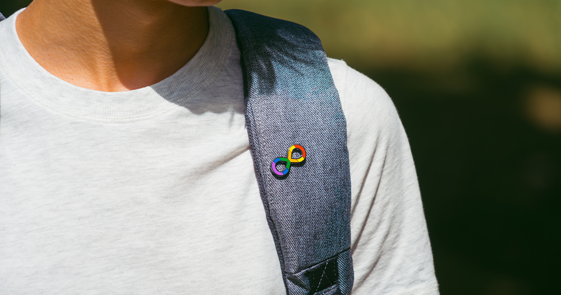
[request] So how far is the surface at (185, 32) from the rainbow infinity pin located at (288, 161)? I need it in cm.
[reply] 12.7 centimetres.
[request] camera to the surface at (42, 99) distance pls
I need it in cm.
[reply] 44.2 centimetres.
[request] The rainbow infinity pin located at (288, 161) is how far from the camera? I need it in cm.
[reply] 45.7 centimetres.
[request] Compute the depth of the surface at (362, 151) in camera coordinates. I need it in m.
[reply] 0.496 metres.
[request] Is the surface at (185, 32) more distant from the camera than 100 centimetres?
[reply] No.
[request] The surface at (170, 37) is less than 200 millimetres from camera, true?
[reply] No.
